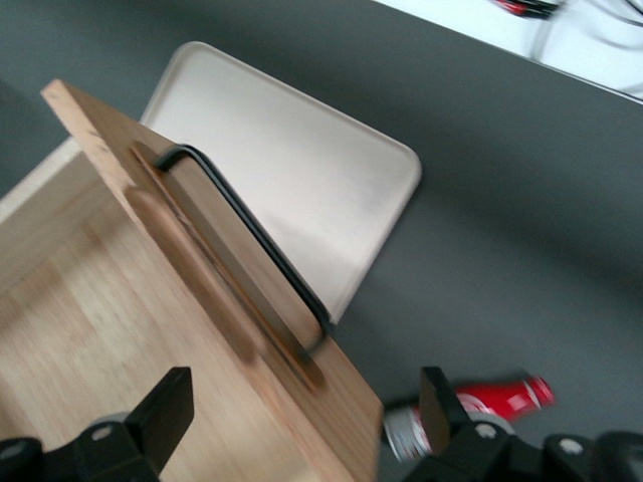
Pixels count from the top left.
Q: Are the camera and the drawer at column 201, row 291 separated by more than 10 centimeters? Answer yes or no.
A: Yes.
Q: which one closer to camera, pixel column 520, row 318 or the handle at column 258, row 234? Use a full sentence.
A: Of pixel column 520, row 318 and the handle at column 258, row 234, the lower depth value goes to the handle at column 258, row 234.
